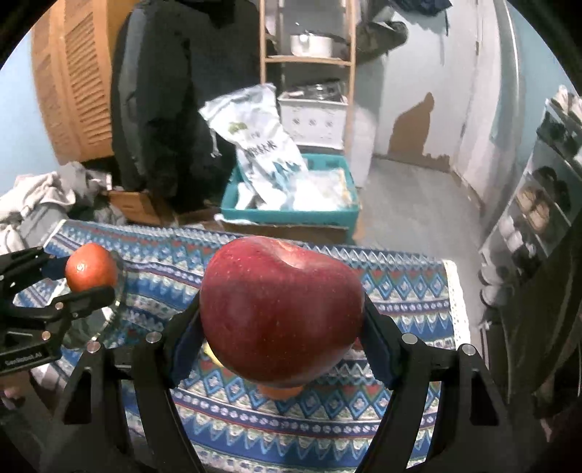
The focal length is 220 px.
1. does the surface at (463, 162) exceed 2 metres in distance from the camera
nope
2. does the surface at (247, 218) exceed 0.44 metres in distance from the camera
yep
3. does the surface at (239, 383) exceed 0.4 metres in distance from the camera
nope
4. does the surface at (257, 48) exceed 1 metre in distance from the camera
nope
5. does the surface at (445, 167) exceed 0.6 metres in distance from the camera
yep
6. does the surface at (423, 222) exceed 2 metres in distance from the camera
nope
